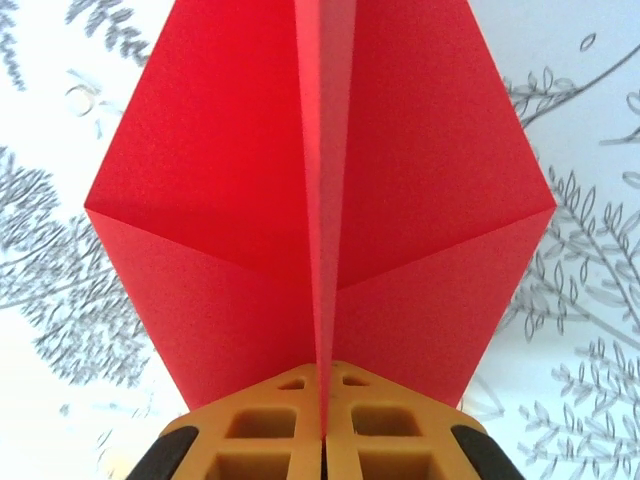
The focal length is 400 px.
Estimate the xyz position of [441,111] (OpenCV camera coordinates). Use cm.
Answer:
(2.5, -2.6, 8.0)

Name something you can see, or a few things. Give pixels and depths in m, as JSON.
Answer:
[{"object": "paper plane", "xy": [230, 210], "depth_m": 0.082}]

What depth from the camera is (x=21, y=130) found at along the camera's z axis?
0.104 m

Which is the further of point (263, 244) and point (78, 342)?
point (78, 342)

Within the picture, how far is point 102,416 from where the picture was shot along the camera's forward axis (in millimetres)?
113

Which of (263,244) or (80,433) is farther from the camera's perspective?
(80,433)

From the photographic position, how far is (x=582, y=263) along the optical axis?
0.313ft

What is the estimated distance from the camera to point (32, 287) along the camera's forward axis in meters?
0.109

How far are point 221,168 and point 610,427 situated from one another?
11.5cm

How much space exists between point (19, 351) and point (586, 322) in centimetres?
15.4

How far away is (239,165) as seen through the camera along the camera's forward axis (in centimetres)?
8.2

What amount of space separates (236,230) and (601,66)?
91 millimetres

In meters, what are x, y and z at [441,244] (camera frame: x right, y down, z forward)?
(0.025, 0.001, 0.081)

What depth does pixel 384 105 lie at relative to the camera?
0.261ft

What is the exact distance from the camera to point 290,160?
0.266 feet

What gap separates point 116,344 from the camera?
0.359 feet

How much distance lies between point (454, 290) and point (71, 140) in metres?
0.103

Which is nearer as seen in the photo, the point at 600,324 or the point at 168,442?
the point at 168,442
